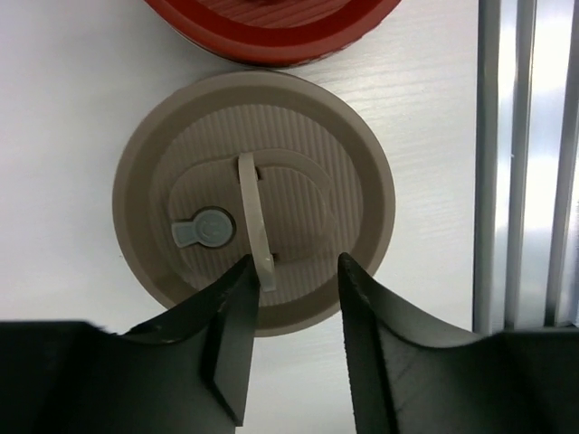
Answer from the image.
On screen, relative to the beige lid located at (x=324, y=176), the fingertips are lower.
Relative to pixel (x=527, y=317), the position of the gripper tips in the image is higher.
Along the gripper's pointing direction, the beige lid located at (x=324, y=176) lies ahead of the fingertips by 2.1 cm.
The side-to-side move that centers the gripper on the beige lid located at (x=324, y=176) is 1.1 cm to the right.
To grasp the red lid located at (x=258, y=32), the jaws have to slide left.
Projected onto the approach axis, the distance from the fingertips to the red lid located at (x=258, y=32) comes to 4.4 cm.
